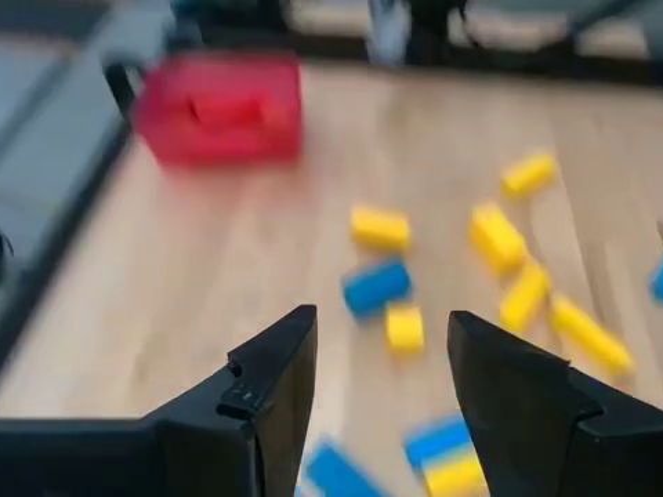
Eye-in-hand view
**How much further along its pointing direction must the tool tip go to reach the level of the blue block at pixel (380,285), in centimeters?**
That'd be 28.6 centimeters.

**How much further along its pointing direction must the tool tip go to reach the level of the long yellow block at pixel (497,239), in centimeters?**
That'd be 33.2 centimeters.

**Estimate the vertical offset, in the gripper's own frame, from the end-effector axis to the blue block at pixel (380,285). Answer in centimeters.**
The up/down move of the end effector in its own frame that lines it up with the blue block at pixel (380,285) is 11.6 centimeters down.

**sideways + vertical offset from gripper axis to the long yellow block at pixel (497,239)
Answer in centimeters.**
Move the gripper 13.9 centimeters right and 8.6 centimeters down.

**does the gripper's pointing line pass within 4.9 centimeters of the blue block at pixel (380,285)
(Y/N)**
N

